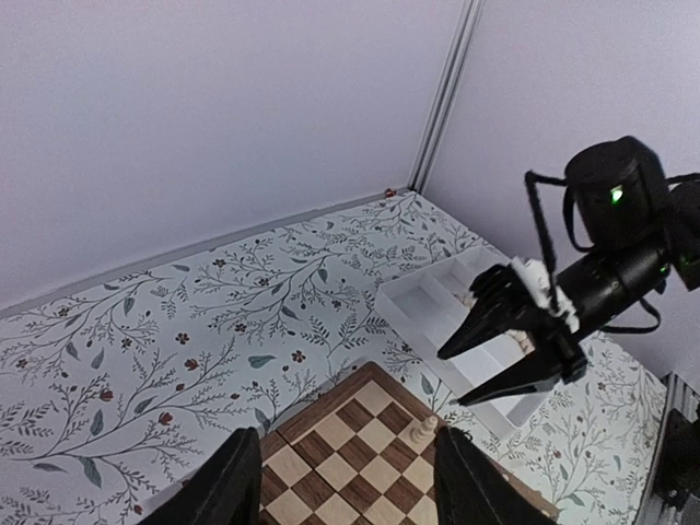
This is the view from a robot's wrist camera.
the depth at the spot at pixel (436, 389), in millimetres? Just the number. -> 432
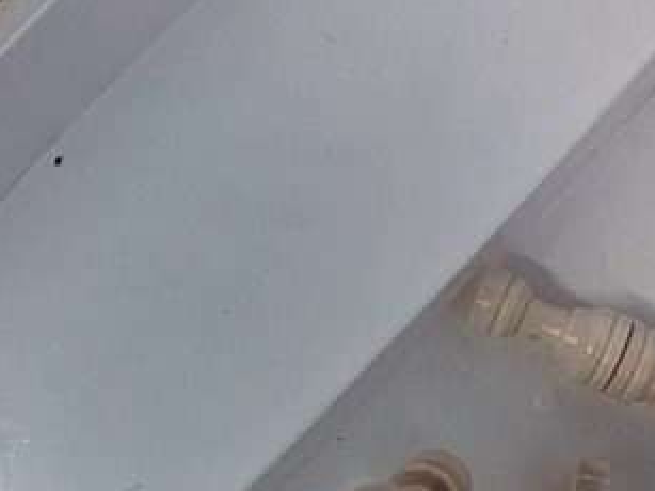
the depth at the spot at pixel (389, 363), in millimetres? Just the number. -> 147
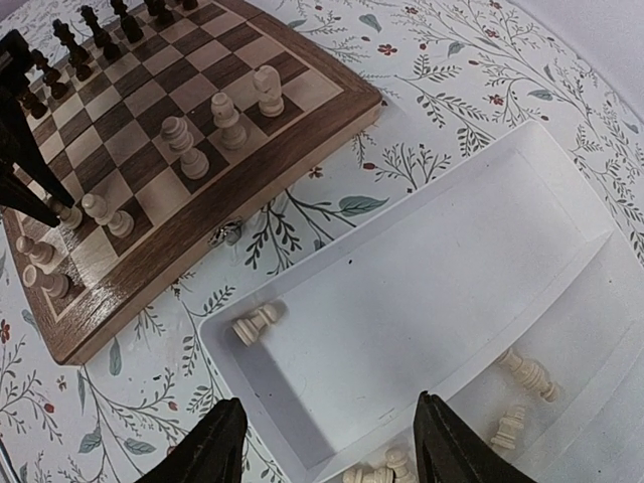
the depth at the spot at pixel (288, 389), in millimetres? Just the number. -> 185
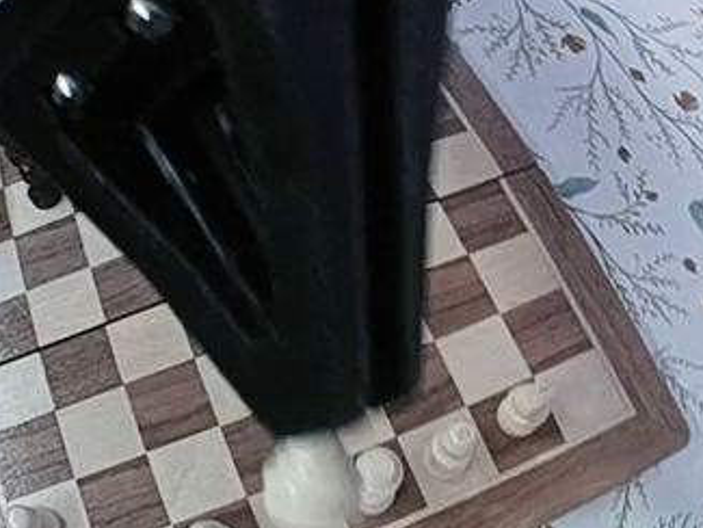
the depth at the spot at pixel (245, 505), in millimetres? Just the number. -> 264
